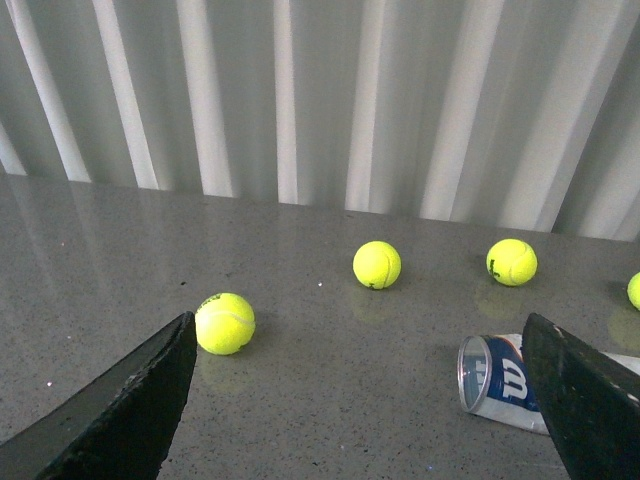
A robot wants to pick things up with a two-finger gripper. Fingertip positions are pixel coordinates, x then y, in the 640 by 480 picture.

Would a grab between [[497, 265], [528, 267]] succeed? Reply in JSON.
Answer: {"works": false, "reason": "too_narrow"}

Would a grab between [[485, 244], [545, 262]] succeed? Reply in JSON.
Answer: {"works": false, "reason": "slips"}

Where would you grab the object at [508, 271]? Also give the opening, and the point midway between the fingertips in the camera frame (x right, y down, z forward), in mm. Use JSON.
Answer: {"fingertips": [[479, 254], [543, 274]], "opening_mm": 88, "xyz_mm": [279, 27, 580]}

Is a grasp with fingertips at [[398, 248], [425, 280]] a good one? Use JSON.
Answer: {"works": false, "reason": "misses"}

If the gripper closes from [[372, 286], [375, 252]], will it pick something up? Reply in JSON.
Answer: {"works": true}

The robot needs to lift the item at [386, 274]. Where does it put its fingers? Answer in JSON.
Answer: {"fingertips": [[349, 272], [404, 263]]}

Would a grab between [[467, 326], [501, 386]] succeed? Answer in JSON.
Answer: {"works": false, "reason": "finger_hits_object"}

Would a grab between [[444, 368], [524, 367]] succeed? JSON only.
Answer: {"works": true}

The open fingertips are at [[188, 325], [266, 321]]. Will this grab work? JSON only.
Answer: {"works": true}

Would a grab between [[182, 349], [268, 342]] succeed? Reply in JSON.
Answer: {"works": false, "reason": "slips"}

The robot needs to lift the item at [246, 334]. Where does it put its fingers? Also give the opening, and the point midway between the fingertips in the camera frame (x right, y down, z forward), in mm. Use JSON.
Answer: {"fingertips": [[192, 330], [263, 322]], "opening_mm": 77, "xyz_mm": [-100, 89, 442]}

